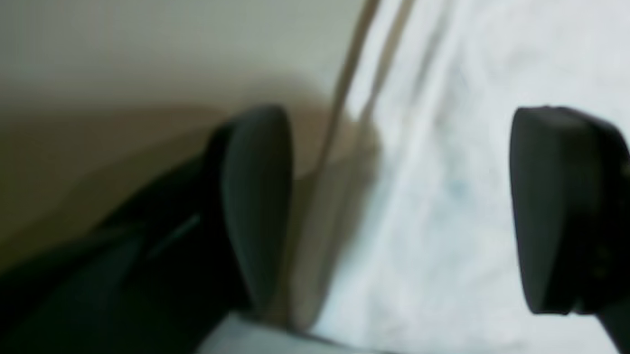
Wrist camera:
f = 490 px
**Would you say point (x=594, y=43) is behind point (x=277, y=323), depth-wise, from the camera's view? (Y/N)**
Y

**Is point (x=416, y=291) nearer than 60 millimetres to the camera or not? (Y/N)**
N

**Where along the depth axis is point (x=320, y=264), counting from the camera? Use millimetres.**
128 millimetres

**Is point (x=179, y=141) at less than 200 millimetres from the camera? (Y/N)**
Y

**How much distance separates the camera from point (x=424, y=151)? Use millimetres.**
140 millimetres

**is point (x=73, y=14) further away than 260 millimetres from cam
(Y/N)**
N

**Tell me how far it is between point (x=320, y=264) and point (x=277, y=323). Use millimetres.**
17 millimetres

